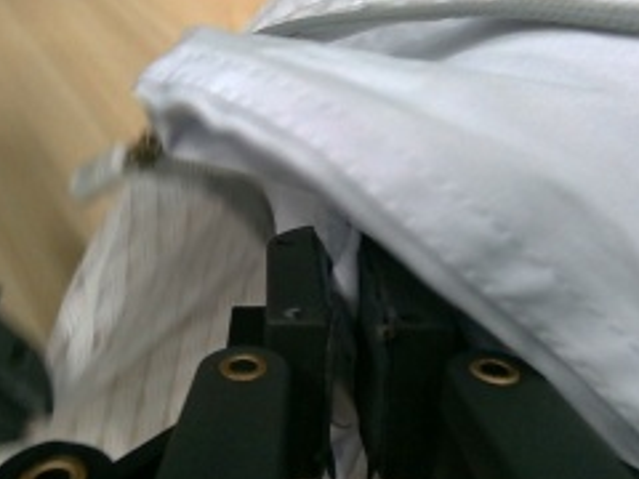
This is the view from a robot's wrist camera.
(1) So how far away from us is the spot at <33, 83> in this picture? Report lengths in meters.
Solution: 0.171 m
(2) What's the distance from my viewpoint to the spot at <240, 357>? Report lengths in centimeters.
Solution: 7.0 cm
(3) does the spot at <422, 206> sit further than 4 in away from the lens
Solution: no
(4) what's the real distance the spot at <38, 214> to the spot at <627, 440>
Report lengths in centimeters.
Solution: 13.8 cm
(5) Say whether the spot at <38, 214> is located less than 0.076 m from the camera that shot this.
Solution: no
